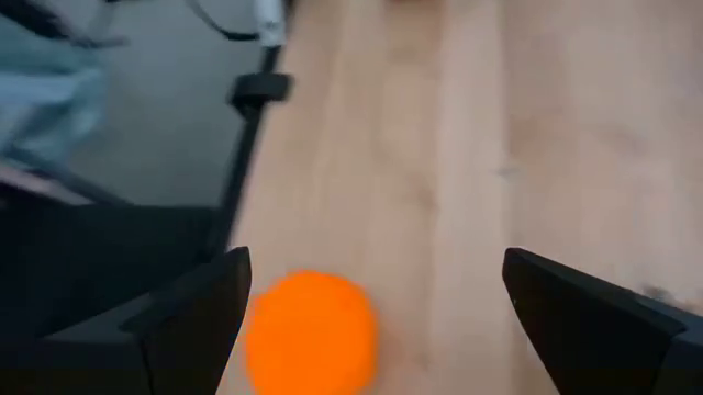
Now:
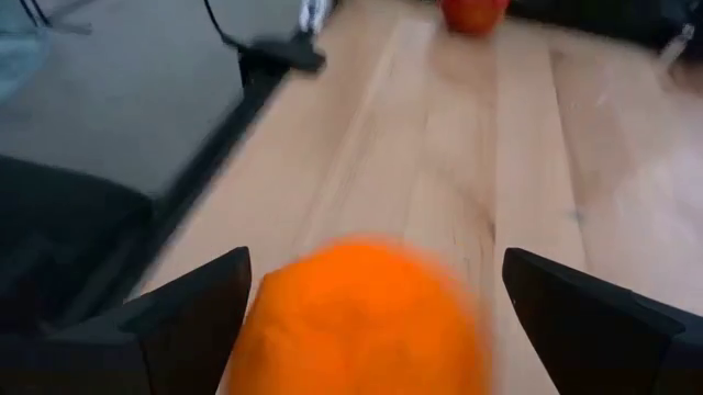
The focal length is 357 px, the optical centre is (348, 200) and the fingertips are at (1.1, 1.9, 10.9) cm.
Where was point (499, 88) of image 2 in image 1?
[444, 50]
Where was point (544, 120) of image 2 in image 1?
[486, 74]
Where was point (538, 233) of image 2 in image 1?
[472, 197]
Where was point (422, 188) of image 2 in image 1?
[379, 180]
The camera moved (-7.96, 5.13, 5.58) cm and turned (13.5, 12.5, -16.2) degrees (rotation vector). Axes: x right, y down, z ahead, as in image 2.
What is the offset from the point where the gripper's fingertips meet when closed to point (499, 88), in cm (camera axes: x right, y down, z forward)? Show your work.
In image 1: (444, 50)
Lens distortion: small
With the camera's turn undone = (444, 50) rotated by (-13.5, -12.5, 16.2) degrees = (384, 163)
Shift in x = 384 - 499 = -115 px
Pixels from centre = 384 - 348 = 36 px
Depth = (focal length × move right - pixels from centre × move ahead) / shift = (357 × (-7.96) - 36 × 5.58) / (-115) = (-2841.72 - 200.88) / (-115) = -3042.6 / (-115) = 26.5 cm
Right of the camera = (x - centre x) × depth / focal length = (499 - 348) × 26.5 / 357 = 11.2 cm
Down from the camera = (y - centre y) × depth / focal length = (88 - 200) × 26.5 / 357 = -8.3 cm
Offset = (right, down, depth) - fingertips = (11.2, -8.3, 26.5) - (1.1, 1.9, 10.9) = (10.1, -10.2, 15.6) cm
Between the fingers? no
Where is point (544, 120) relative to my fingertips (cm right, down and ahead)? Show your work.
In image 1: (486, 74)
Lens distortion: small
With the camera's turn undone = (486, 74) rotated by (-13.5, -12.5, 16.2) degrees = (414, 195)
Shift in x = 414 - 544 = -130 px
Pixels from centre = 414 - 348 = 66 px
Depth = (focal length × move right - pixels from centre × move ahead) / shift = (357 × (-7.96) - 66 × 5.58) / (-130) = (-2841.72 - 368.28) / (-130) = -3210 / (-130) = 24.7 cm
Right of the camera ≈ 13.7 cm
Down from the camera ≈ -5.6 cm
Offset = (right, down, depth) - fingertips = (13.7, -5.6, 24.7) - (1.1, 1.9, 10.9) = (12.6, -7.5, 13.8) cm
Between the fingers? no
